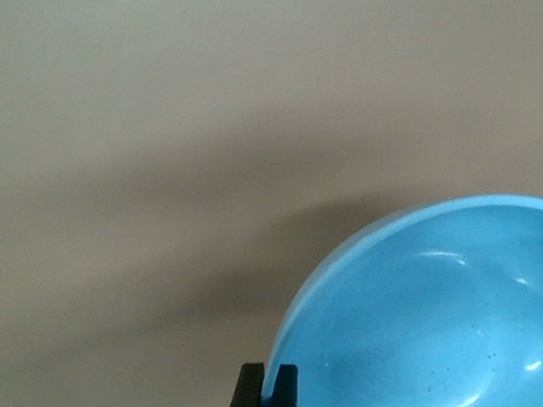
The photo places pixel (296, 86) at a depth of 24 cm.
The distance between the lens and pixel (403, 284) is 18 cm.
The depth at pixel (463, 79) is 25 cm.
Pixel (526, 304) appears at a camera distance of 18 cm.
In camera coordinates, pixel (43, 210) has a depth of 25 cm.
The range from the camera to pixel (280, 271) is 27 cm.
